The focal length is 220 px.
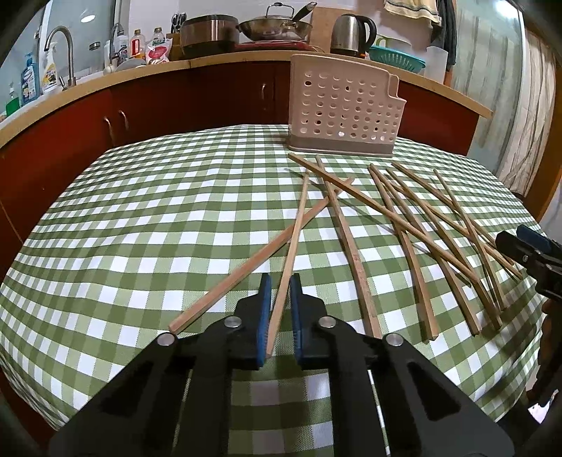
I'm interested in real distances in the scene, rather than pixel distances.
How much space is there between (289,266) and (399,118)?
30.2cm

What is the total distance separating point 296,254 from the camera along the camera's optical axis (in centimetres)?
15.9

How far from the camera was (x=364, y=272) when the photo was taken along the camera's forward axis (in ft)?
0.471

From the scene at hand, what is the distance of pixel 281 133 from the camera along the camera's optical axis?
14.58 inches

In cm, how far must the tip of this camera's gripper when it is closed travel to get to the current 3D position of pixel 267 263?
2.5

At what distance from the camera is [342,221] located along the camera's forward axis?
182mm

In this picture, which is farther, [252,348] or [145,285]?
[145,285]

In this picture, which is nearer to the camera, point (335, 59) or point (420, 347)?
point (420, 347)

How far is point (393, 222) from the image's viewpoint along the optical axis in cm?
19.1

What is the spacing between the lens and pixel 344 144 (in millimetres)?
302

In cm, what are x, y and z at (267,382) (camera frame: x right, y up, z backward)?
(-0.7, -8.1, -9.2)

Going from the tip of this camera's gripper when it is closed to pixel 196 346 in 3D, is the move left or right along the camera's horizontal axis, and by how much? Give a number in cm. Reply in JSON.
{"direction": "left", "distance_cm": 3.1}

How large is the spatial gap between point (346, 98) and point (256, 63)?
0.522m

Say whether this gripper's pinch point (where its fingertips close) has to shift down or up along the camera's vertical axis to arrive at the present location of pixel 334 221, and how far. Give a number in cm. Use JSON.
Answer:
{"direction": "up", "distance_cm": 4.0}

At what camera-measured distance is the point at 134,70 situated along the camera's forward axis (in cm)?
39.6

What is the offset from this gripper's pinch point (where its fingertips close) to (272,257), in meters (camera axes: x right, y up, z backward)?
(-0.006, 0.013, -0.026)

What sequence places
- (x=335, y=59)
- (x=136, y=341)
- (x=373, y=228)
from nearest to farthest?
1. (x=136, y=341)
2. (x=373, y=228)
3. (x=335, y=59)

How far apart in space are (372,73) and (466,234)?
239 millimetres

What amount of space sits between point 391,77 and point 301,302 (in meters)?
0.383

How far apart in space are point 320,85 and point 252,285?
0.260 metres

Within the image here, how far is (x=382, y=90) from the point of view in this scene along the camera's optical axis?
0.241m

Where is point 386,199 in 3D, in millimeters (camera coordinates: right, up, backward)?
(114, 30, -215)

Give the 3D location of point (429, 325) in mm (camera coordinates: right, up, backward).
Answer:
(97, -64, -106)

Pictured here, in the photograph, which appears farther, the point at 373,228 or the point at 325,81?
the point at 325,81

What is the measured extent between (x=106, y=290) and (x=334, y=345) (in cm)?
15.8

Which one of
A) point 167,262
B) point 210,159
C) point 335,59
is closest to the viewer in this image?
point 167,262

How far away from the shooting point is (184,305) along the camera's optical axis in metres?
0.122
